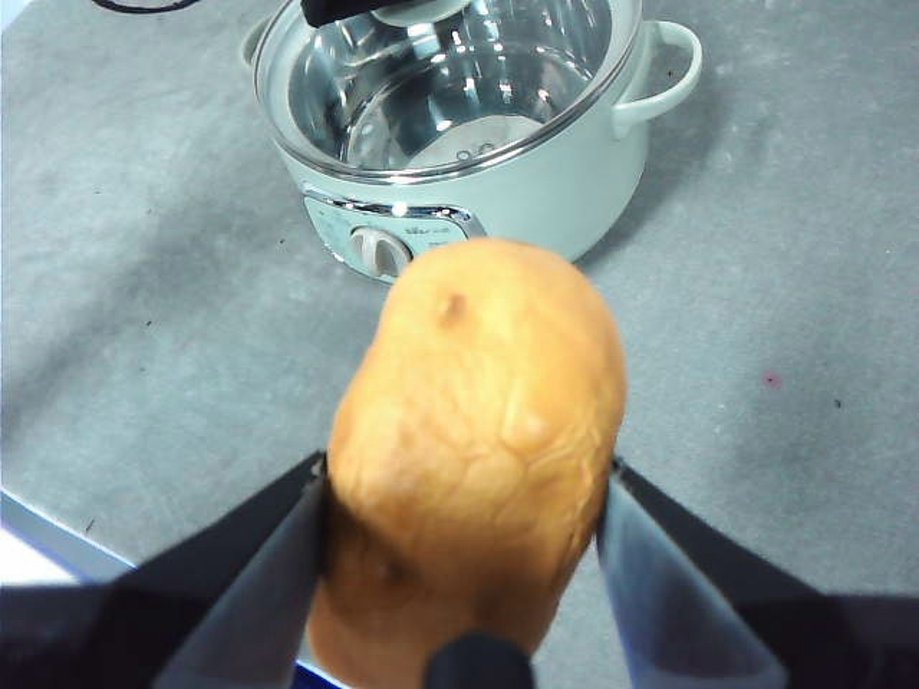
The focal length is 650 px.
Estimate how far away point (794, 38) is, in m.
0.512
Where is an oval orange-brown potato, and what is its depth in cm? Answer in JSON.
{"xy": [480, 415], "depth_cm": 10.2}
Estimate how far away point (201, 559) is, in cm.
8.6
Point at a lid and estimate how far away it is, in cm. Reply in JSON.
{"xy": [428, 89], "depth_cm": 48.7}
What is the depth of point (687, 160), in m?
0.477
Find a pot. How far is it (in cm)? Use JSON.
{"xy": [435, 122], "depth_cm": 50.4}
